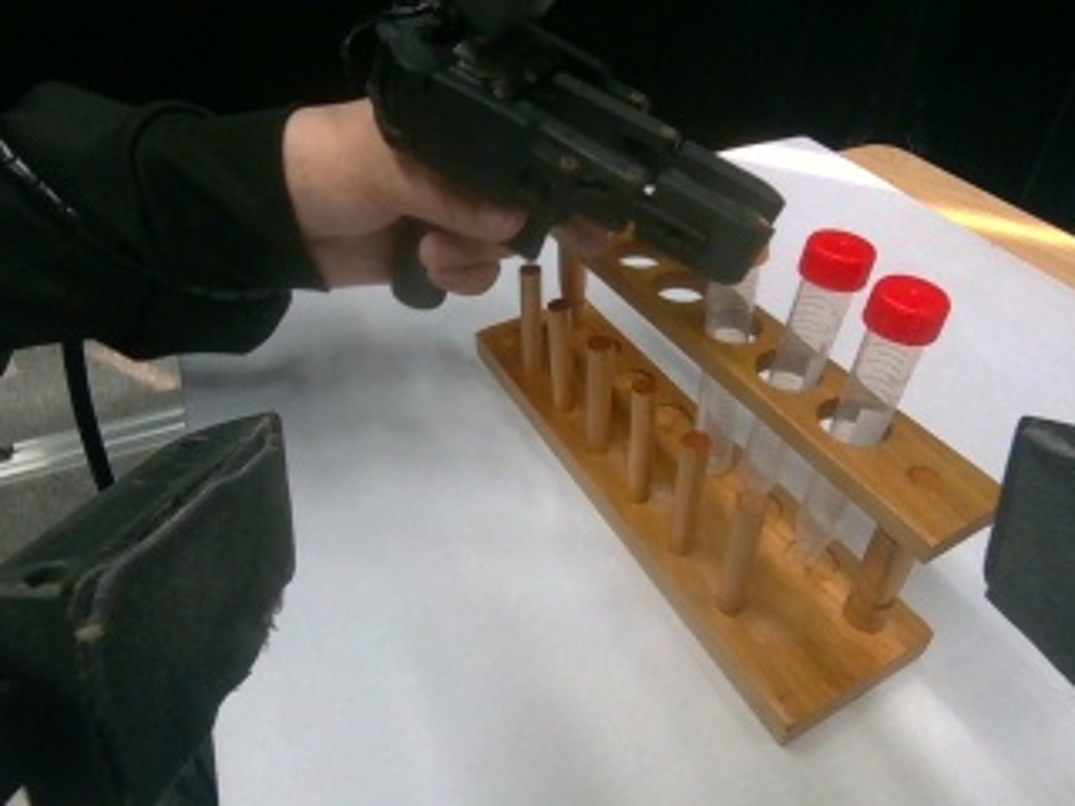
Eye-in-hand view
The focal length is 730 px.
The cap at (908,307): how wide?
0.019 m
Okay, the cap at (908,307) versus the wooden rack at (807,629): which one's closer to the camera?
The cap
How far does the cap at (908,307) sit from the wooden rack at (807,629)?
0.120 m
